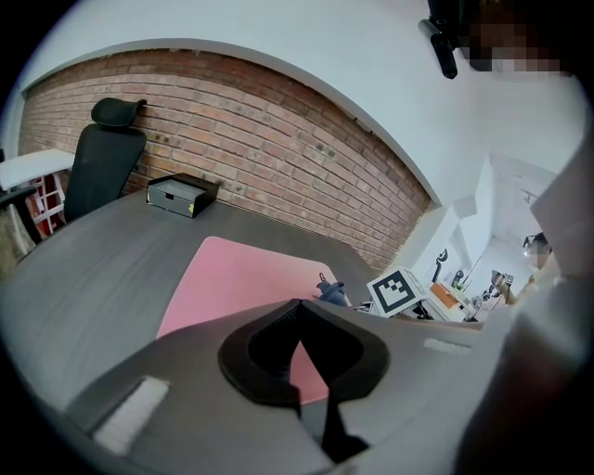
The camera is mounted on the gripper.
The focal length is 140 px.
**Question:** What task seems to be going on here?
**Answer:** A gripper is being held over a table with a pink mat and a small blue-grey item on it, perhaps to pick something up, but the exact task isn't clear.

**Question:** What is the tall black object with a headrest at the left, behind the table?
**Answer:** An office chair

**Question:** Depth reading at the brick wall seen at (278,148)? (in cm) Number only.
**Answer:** 60.6

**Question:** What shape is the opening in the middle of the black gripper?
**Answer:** The opening is roughly heart-shaped, enclosed by two curved jaws.

